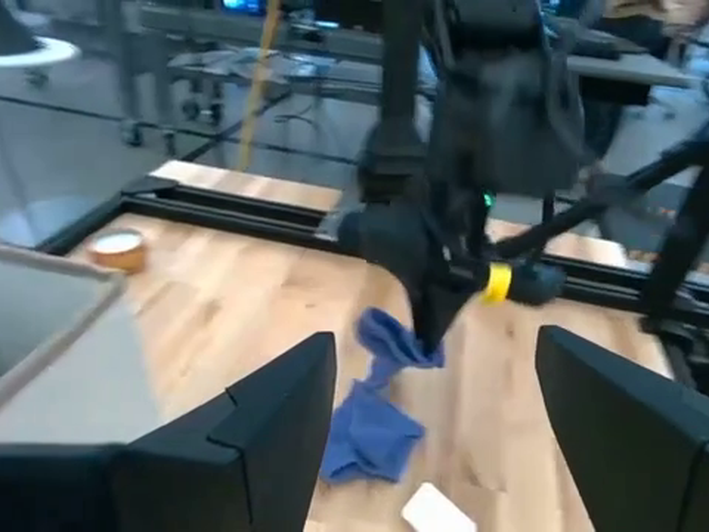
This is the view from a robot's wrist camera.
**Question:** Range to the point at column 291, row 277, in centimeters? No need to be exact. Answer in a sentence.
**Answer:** The estimated depth of the point at column 291, row 277 from the camera is 61 centimeters.

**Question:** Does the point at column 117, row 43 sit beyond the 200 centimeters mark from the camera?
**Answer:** yes

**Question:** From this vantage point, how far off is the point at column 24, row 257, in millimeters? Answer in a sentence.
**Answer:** From the viewpoint of this photo, the point at column 24, row 257 is 271 millimeters away.

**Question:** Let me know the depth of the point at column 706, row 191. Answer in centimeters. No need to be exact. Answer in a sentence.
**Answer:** Looking through the camera, the point at column 706, row 191 is about 49 centimeters away.

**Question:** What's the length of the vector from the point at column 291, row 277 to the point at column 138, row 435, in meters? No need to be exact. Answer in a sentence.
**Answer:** The point at column 291, row 277 and the point at column 138, row 435 are 0.33 meters apart.

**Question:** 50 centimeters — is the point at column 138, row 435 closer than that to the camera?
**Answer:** yes

